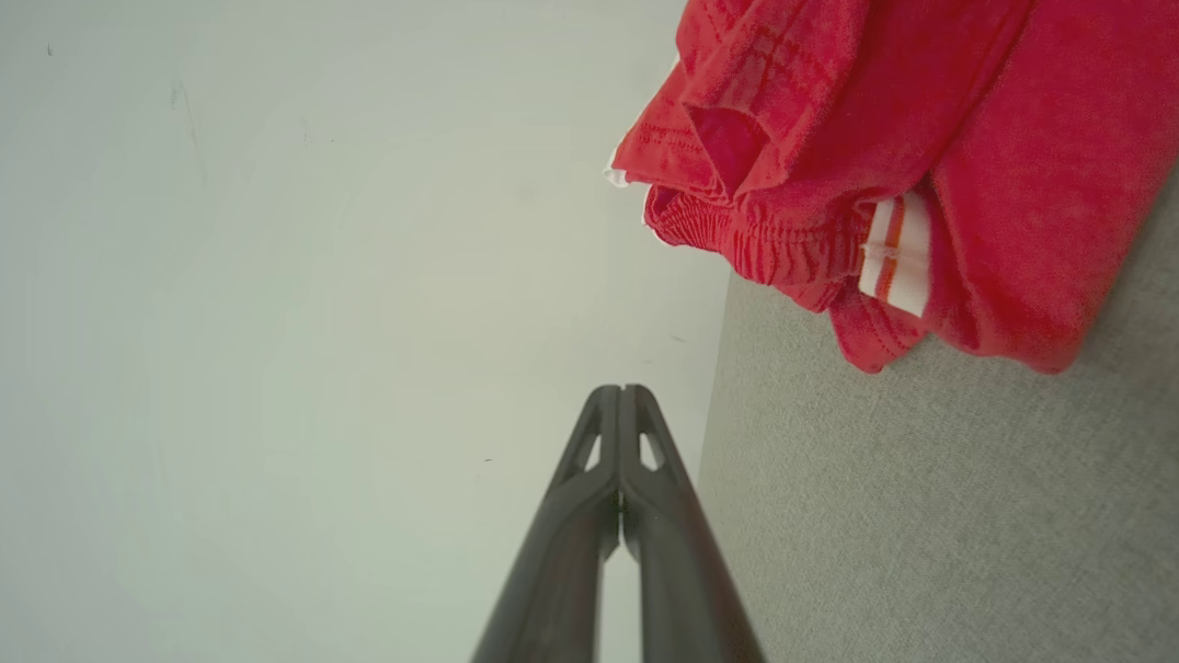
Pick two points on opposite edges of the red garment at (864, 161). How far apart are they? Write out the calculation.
True span ≈ 15.3 cm
Opposite edges: (614, 161), (1172, 161)
Span in pixels = 1172 − 614 = 558 px
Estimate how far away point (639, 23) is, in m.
0.479
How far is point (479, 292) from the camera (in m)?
0.563
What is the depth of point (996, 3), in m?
0.113
